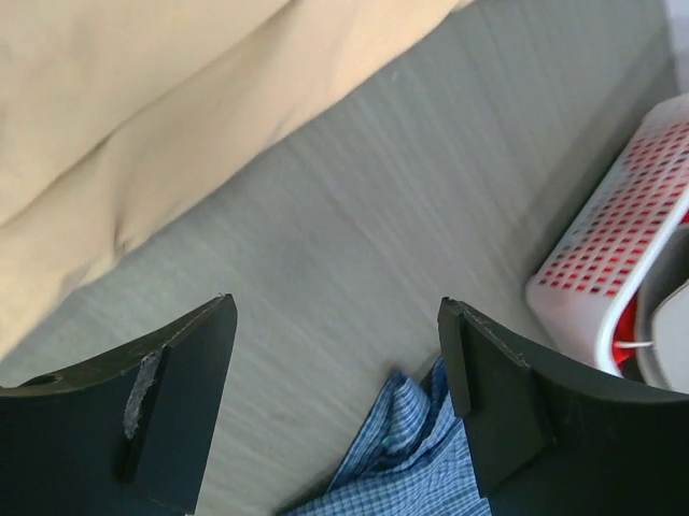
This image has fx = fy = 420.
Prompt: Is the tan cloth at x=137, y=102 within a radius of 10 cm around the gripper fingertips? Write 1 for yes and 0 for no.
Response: 0

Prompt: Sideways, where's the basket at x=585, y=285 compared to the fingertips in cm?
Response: right by 20.4 cm

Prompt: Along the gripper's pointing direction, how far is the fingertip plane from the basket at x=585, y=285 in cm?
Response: 12.8 cm

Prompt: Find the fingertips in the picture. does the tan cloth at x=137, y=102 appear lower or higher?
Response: higher

